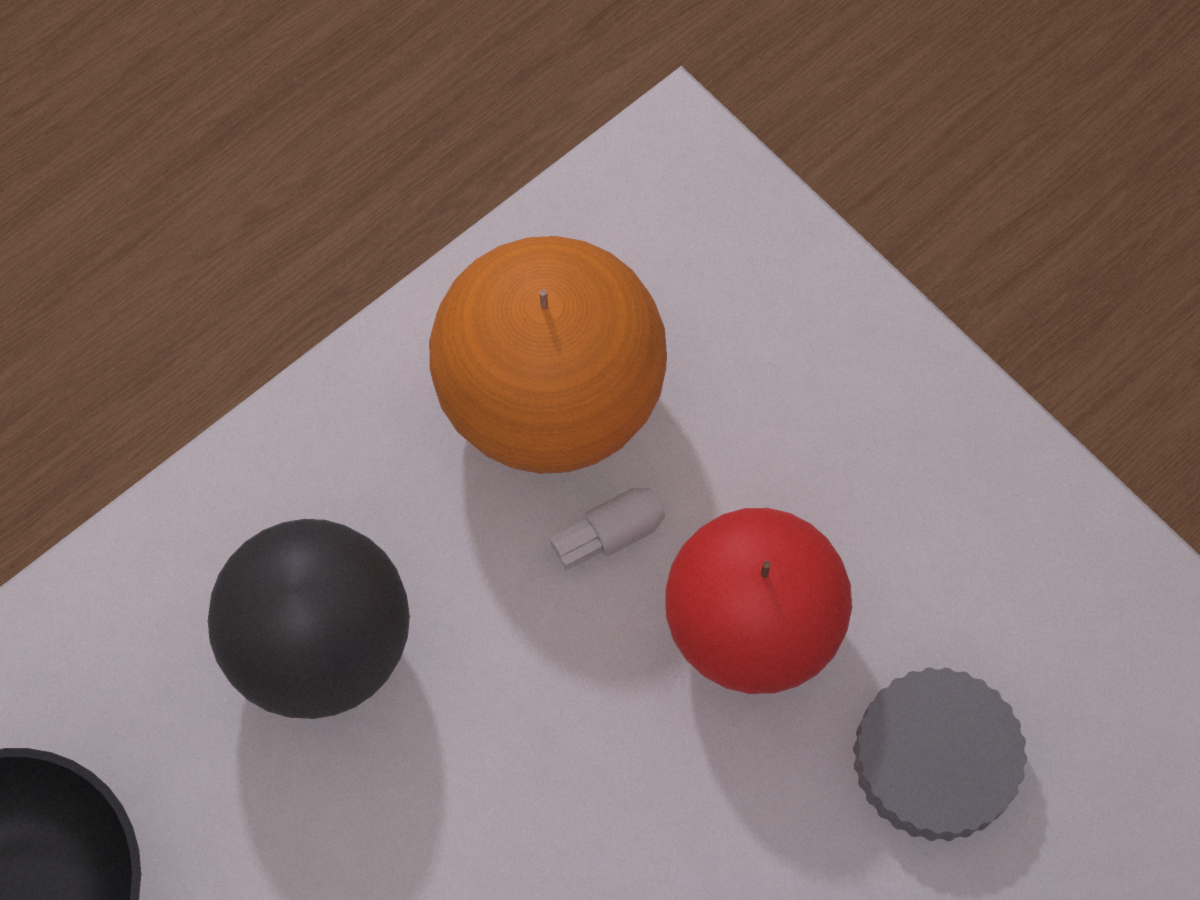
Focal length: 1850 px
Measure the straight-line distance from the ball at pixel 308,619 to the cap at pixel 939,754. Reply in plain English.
distance from the ball at pixel 308,619 to the cap at pixel 939,754 is roughly 21 cm

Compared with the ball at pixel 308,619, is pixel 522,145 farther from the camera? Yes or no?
Yes.

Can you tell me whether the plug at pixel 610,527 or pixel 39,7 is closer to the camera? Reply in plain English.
Of the plug at pixel 610,527 and pixel 39,7, the camera is closer to the plug at pixel 610,527.

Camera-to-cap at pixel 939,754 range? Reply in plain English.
The camera is separated from the cap at pixel 939,754 by 62 cm.

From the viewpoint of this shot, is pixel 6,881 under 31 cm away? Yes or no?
No.

